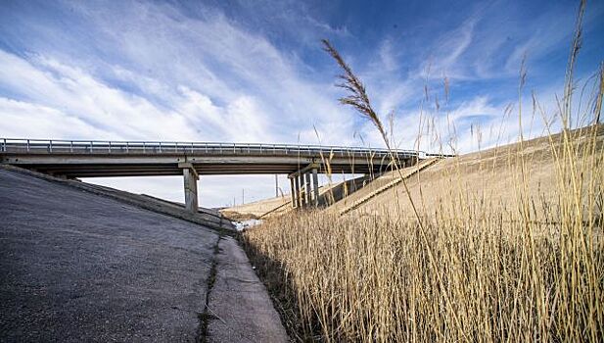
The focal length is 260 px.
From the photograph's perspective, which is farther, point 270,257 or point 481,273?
point 270,257

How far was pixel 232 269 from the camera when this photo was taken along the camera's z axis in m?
3.80

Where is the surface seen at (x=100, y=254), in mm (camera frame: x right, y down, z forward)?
(-2083, 855, 2660)

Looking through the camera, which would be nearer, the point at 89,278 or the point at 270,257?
the point at 89,278

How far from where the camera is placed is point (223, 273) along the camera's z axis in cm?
339

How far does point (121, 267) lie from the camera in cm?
247

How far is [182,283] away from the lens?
2533 millimetres

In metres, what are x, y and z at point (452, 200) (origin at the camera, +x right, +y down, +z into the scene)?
(1.12, 0.21, 1.91)

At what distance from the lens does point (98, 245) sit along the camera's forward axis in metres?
2.94

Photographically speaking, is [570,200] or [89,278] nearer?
[570,200]

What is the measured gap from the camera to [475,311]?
5.14 ft

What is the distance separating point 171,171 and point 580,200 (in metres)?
24.6

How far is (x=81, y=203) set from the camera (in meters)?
5.76

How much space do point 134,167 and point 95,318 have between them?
21.9m

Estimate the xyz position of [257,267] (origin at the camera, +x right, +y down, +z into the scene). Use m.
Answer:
(-0.76, 1.66, 4.47)

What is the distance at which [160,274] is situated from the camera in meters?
2.59

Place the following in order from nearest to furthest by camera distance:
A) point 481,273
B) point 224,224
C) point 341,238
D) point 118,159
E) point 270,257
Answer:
point 481,273
point 341,238
point 270,257
point 224,224
point 118,159

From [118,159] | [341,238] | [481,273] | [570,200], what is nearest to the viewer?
[570,200]

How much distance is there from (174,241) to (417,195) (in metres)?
10.1

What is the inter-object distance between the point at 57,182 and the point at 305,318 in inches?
420

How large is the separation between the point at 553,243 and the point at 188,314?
265 centimetres

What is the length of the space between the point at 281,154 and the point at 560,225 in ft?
69.8

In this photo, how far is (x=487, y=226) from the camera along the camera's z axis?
2.26 metres
